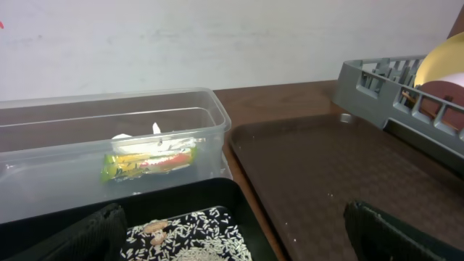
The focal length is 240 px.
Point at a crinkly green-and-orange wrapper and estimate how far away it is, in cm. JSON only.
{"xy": [127, 166], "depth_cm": 25.9}
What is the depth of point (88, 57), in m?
0.493
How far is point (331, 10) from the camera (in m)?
0.620
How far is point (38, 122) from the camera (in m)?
0.320
